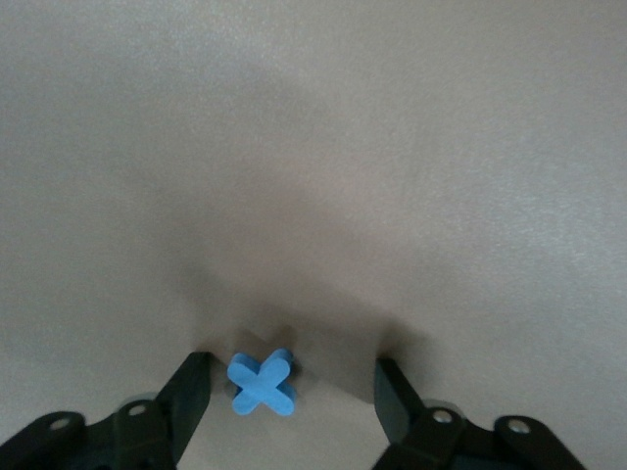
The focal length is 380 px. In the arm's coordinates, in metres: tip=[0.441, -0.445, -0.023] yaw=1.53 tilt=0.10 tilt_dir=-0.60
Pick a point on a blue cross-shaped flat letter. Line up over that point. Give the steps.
Blue cross-shaped flat letter: at (262, 381)
Going straight down, the gripper lands at: (292, 382)
Error right in the picture ~ -0.009 m
Error up in the picture ~ 0.013 m
Picture right, in the arm's axes = (cos(yaw), sin(yaw)) = (cos(1.53), sin(1.53)) = (0.041, 0.999)
Picture up, in the arm's axes = (-sin(yaw), cos(yaw)) = (-0.999, 0.041)
Move = error right * picture right + error up * picture up = -0.009 * (0.041, 0.999) + 0.013 * (-0.999, 0.041) = (-0.013, -0.008) m
New position = tip + move = (0.441, -0.445) + (-0.013, -0.008) = (0.428, -0.453) m
Length of the move = sqrt((-0.013)**2 + (-0.008)**2) = 0.015 m
Lined up already (within 0.02 m)? 0.015 < 0.02, so yes
